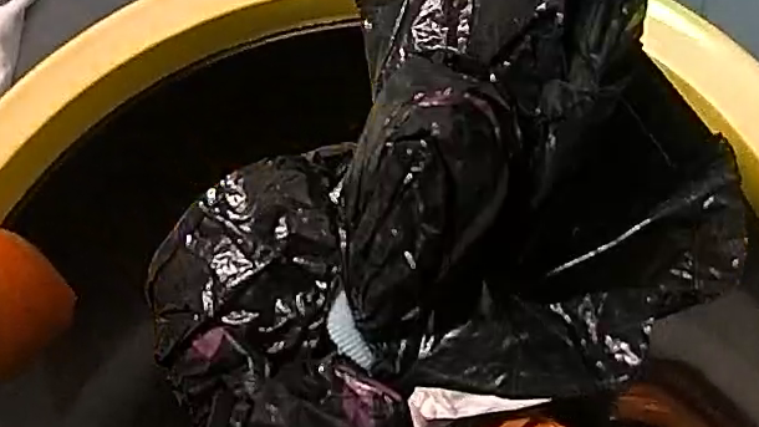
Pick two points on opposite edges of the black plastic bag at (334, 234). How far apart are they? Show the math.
Real span: about 9.2 cm
Edges: (156, 333), (649, 60)
Span in pixels = sqrt((649 - 156)^2 + (333 - 60)^2) = 564 px
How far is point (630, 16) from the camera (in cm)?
10.4
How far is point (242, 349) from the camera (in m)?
0.117
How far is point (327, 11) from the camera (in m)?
0.240
